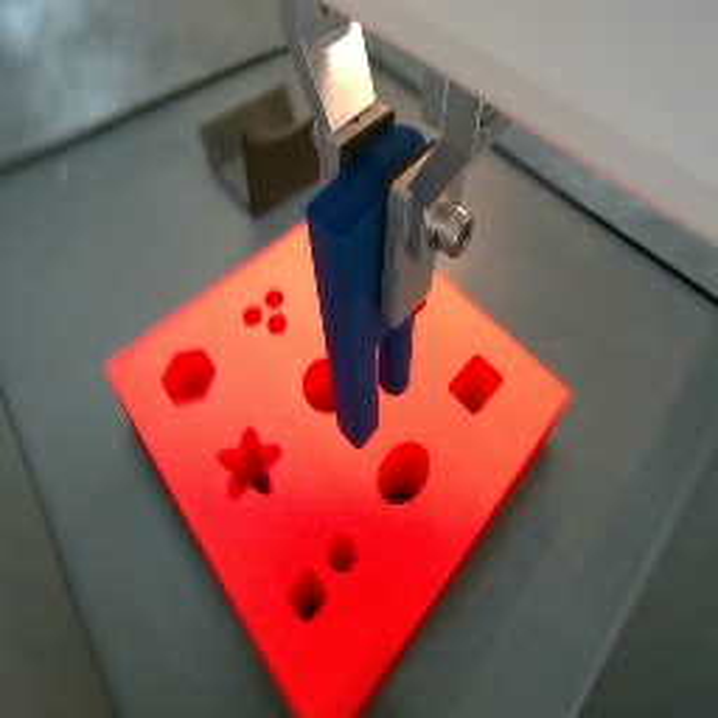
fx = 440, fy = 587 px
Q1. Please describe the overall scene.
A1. A metal gripper holds a blue piece with two prongs above a red board containing holes of various shapes, including a star, a hexagon and an oval. The board rests on a grey surface, and a dark notched fixture stands behind it.

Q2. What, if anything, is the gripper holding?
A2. A blue two-pronged piece.

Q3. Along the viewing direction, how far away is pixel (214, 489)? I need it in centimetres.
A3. 25.9 cm

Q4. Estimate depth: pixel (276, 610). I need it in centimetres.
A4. 22.8 cm

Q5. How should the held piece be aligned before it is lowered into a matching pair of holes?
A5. Line up each prong with its matching hole.

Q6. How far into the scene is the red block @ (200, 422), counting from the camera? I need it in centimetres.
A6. 28.1 cm

